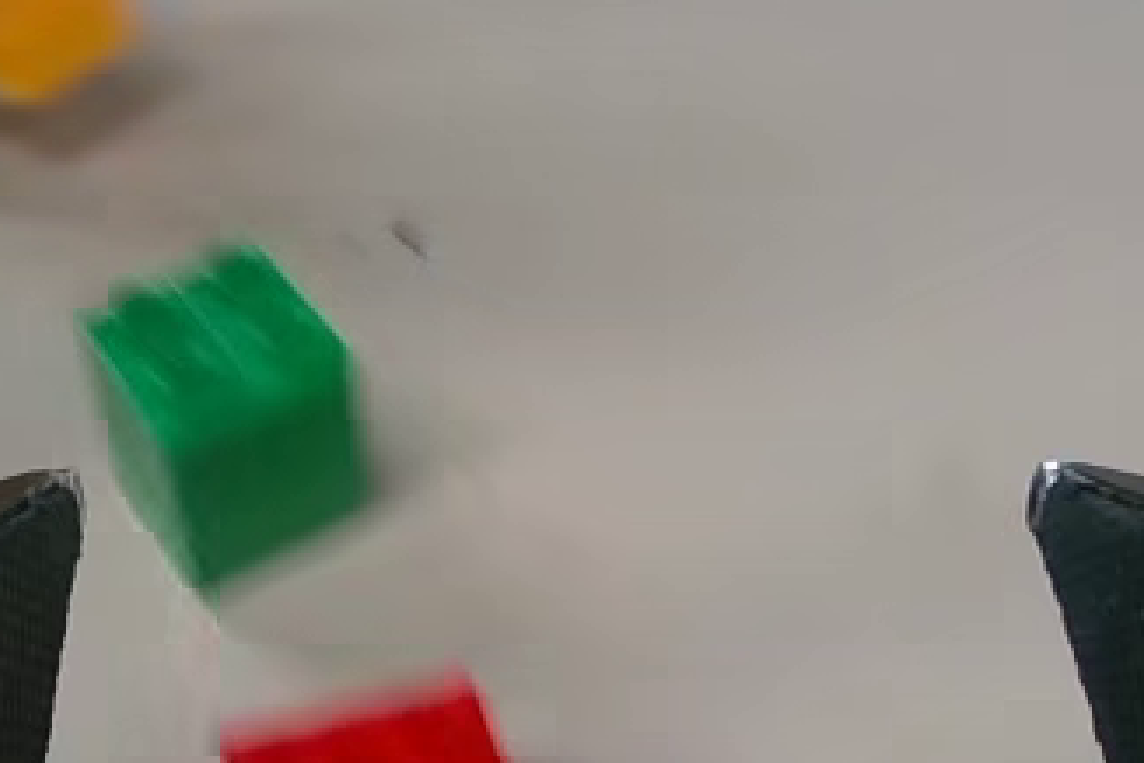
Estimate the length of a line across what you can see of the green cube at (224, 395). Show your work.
True size ≈ 4.6 cm
Opposite edges: (162, 281), (305, 542)
Apparent size = √((305 − 162)² + (542 − 281)²) = 298 px
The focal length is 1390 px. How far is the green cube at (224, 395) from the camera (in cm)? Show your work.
Distance from the camera = focal length × true size / apparent size = 1390 × 4.6 / 298 = 21.5 cm
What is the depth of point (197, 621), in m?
0.21
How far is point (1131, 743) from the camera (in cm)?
8.9
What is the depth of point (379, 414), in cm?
23.5
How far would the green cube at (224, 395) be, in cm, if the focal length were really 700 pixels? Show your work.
Distance from the camera = focal length × true size / apparent size = 700 × 4.6 / 298 = 10.8 cm
